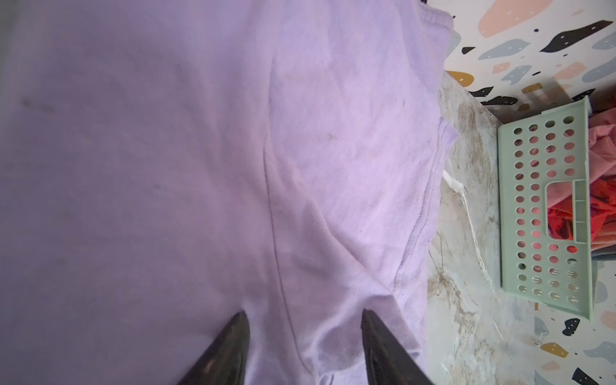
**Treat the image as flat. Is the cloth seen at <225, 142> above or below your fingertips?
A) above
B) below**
A) above

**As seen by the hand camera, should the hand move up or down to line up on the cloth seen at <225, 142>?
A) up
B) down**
A) up

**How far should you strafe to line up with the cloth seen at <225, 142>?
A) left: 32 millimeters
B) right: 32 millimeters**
A) left: 32 millimeters

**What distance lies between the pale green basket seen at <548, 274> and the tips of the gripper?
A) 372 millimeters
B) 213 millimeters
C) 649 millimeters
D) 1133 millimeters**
A) 372 millimeters

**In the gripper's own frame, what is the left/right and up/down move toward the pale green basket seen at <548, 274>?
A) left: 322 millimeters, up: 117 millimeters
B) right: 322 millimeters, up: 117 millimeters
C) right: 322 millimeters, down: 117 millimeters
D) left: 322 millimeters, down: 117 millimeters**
C) right: 322 millimeters, down: 117 millimeters

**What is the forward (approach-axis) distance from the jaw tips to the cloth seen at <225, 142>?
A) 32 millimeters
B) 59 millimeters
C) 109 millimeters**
A) 32 millimeters

